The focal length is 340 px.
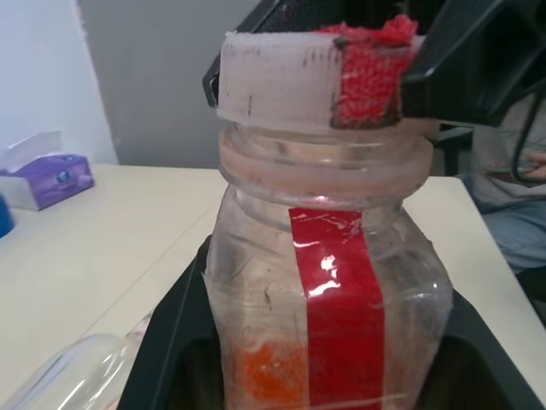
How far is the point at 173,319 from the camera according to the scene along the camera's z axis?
0.201ft

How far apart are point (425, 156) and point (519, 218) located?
0.994 m

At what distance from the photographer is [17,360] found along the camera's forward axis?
28.3 centimetres

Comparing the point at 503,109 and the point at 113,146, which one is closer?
the point at 503,109

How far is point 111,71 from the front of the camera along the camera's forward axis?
78.8cm

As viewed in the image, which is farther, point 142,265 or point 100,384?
point 142,265

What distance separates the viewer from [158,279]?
380mm

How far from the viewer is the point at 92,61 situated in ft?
2.584

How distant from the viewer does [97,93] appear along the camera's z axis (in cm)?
81.4

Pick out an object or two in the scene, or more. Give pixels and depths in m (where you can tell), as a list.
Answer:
- orange drink (269, 376): 0.059 m
- wine glass (64, 376)

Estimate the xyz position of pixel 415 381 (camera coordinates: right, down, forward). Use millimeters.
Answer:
(25, 31, 61)

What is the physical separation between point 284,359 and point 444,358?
29 mm

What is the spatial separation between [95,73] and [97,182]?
0.292 meters

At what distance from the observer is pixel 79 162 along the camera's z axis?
641 mm

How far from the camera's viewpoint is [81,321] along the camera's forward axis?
32.5 cm

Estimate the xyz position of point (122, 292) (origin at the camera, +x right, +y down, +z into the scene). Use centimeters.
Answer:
(-16.4, 9.3, 36.3)

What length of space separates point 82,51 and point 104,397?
0.778 meters

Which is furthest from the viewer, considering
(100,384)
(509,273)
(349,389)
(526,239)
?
(526,239)
